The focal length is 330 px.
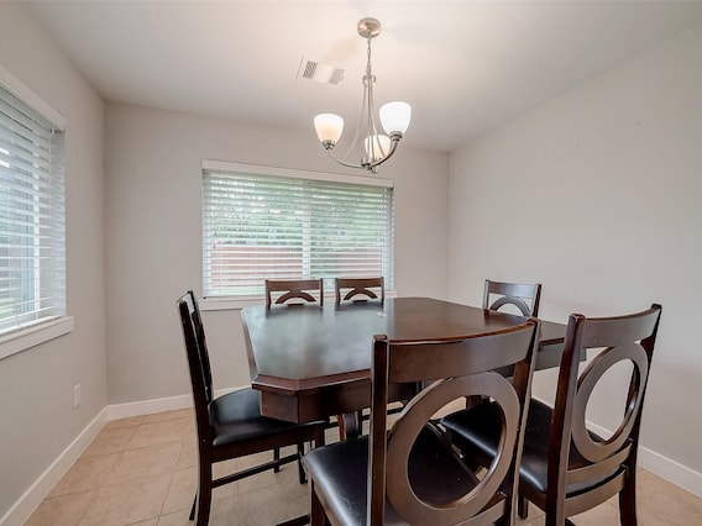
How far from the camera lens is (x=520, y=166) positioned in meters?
2.67

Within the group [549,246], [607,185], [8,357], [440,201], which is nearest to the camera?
[8,357]

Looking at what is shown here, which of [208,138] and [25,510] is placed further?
[208,138]

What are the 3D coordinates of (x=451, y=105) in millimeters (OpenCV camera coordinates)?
(774, -1202, 2498)

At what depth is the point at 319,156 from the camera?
3066mm

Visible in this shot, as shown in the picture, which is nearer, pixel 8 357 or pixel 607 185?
pixel 8 357

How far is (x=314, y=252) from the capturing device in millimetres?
3113

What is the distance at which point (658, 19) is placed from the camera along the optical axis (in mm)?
1573

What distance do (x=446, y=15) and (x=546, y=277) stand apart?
1863 millimetres

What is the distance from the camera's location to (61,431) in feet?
6.21

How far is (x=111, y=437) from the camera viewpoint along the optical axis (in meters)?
2.27

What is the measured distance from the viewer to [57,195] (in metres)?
1.96

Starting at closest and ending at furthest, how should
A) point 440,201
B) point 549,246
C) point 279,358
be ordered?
point 279,358 → point 549,246 → point 440,201

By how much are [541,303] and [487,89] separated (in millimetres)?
1617

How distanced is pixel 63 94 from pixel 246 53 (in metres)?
1.07

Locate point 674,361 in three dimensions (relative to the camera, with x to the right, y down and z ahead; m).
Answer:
(1.75, 0.53, 1.71)

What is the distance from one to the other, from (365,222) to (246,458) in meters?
2.17

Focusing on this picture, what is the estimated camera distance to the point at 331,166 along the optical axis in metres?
3.10

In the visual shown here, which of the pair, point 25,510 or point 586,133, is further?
point 586,133

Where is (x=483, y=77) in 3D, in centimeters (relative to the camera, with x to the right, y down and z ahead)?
(87, -121, 212)

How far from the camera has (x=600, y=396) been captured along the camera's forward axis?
2.08 meters

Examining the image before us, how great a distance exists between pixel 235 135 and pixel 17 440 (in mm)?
2316

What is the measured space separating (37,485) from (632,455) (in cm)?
254
